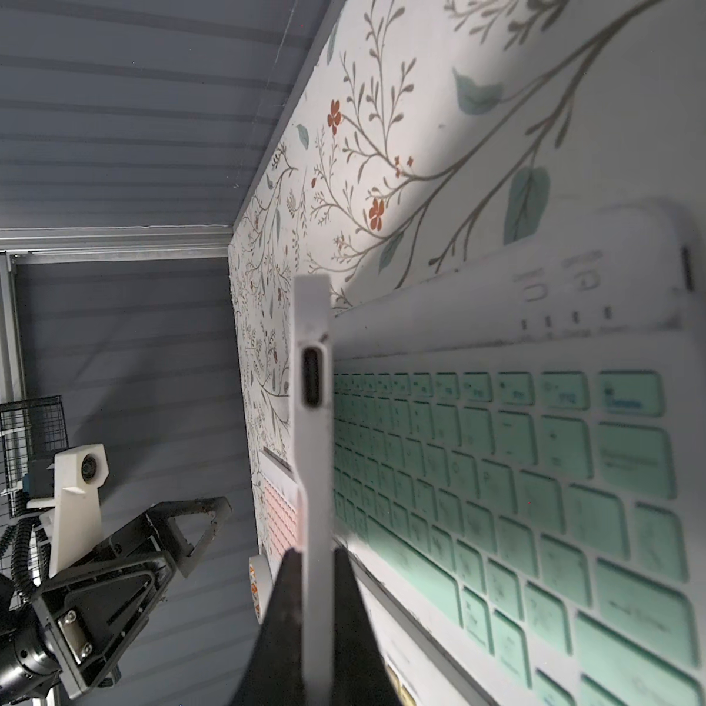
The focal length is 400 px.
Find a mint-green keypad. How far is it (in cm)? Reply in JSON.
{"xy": [634, 449], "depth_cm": 8.8}
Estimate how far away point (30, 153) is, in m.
0.401
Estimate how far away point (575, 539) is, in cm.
10.4
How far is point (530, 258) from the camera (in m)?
0.108
